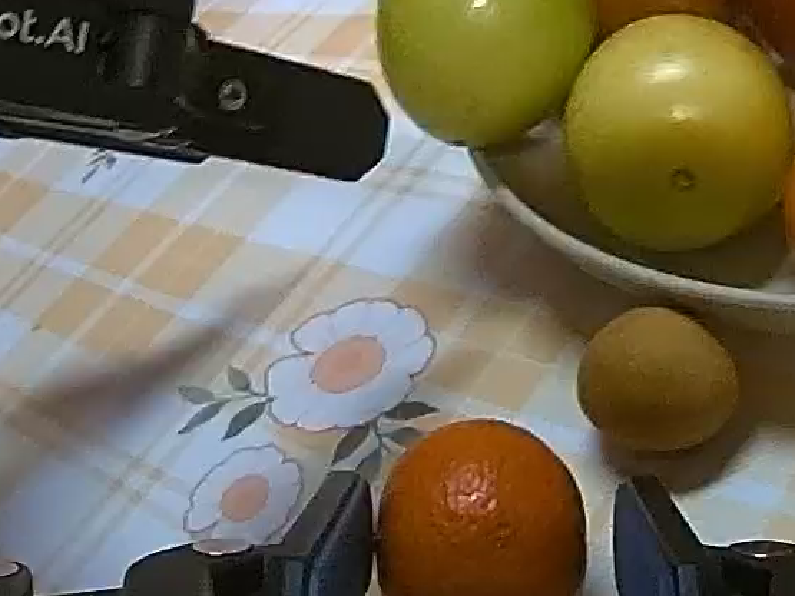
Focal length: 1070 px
The small brown fruit seen at x=655, y=378 is the destination. Which way should the loose mandarin seen at x=480, y=536 be pushed: left or right? right
Is the small brown fruit seen at x=655, y=378 too wide for gripper fingers that max out at 6 centimetres? Answer yes or no. No
The loose mandarin seen at x=480, y=536 is the goal: which vertical direction on screen gets the small brown fruit seen at x=655, y=378 there? down
